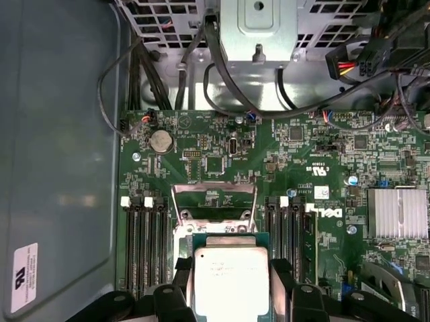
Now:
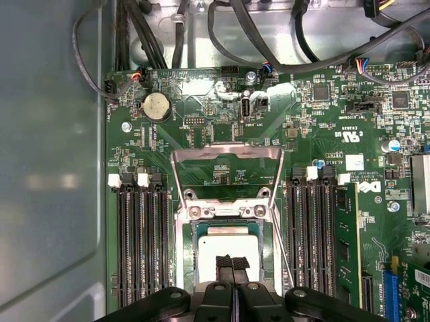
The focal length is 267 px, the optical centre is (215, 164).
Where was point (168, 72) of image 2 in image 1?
[172, 112]
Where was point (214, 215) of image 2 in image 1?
[205, 232]
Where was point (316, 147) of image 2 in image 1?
[290, 178]
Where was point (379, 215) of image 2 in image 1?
[340, 236]
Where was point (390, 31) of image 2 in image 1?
[351, 88]
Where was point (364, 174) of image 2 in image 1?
[329, 202]
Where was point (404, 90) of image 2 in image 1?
[364, 134]
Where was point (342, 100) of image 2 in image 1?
[313, 141]
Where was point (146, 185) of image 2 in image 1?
[151, 206]
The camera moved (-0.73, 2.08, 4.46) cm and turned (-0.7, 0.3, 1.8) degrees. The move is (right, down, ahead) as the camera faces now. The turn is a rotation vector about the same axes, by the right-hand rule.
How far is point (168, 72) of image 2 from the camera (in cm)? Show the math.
In image 1: (172, 112)
Lens distortion: small
Corrected for the turn = (172, 112) rotated by (0.7, -0.3, -1.8) degrees = (169, 110)
Parallax in y = 110 - 72 = 38 px
Pixels from centre = 110 - 164 = -54 px
Depth = (focal length × move down - pixels from centre × move ahead) / parallax = (267 × 2.08 - (-54) × 4.46) / 38 = (555.36 - (-240.84)) / 38 = 796.2 / 38 = 21.0 cm
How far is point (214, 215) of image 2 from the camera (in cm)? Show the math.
In image 1: (205, 232)
Lens distortion: small
Corrected for the turn = (205, 232) rotated by (0.7, -0.3, -1.8) degrees = (206, 229)
Parallax in y = 229 - 215 = 14 px
Pixels from centre = 229 - 164 = 65 px
Depth = (focal length × move down - pixels from centre × move ahead) / parallax = (267 × 2.08 - 65 × 4.46) / 14 = (555.36 - 289.9) / 14 = 265.46 / 14 = 19.0 cm
